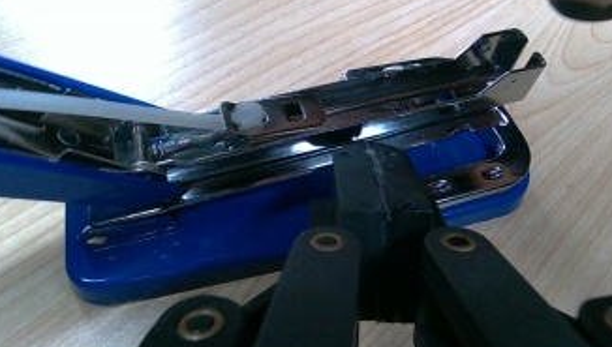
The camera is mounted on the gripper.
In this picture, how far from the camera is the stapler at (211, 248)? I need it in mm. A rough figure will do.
101 mm

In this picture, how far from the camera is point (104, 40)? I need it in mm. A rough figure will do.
160 mm

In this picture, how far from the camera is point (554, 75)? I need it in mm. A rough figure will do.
162 mm

